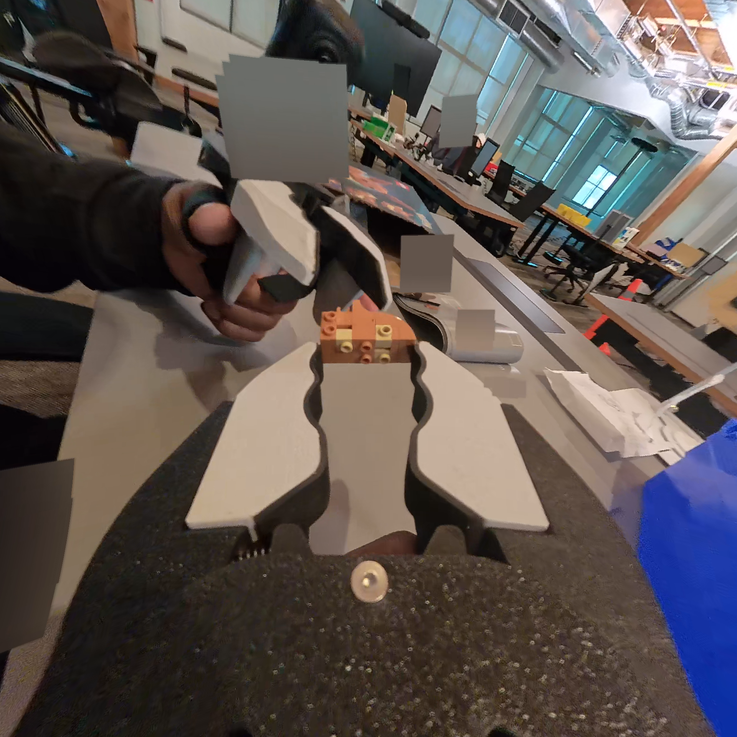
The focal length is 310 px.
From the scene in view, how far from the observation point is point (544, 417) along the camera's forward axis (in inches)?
14.05

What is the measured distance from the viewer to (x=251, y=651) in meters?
0.04

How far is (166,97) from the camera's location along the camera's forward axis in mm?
1480

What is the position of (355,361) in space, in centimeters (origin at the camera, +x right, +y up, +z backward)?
(-0.6, 0.3, -13.5)

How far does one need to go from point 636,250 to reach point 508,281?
5536 millimetres

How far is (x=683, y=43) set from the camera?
4.24 metres

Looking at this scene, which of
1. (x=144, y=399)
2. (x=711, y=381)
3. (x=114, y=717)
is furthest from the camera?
(x=711, y=381)

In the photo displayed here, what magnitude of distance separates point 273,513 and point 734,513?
0.996 feet

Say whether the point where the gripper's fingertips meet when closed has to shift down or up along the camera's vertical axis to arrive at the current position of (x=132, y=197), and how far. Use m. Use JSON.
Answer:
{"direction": "up", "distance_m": 0.116}

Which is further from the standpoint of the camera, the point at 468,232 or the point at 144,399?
the point at 468,232

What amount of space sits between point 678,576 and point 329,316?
0.29 metres

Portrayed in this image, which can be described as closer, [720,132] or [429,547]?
[429,547]

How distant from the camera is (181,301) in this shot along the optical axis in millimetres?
275

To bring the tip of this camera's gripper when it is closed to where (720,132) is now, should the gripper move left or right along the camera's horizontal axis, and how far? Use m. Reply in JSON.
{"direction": "right", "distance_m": 5.338}

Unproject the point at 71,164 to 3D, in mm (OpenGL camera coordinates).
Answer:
(-221, 152, -230)

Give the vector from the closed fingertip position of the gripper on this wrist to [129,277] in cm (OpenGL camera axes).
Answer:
(-19.6, 6.5, -11.0)

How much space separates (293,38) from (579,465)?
40.8 cm

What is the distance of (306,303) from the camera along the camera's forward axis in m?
0.34

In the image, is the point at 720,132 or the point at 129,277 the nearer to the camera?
the point at 129,277

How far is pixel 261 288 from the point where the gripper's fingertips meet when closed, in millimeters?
100

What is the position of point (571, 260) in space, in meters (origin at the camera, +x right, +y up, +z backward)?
(2.782, 1.479, -4.232)

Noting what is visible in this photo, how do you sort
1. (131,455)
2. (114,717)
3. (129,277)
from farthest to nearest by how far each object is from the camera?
(129,277), (131,455), (114,717)

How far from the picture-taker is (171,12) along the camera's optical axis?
4742mm

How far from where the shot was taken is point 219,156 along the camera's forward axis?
13.8 centimetres

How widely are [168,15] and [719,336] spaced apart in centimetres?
807.8

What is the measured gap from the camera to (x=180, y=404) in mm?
205
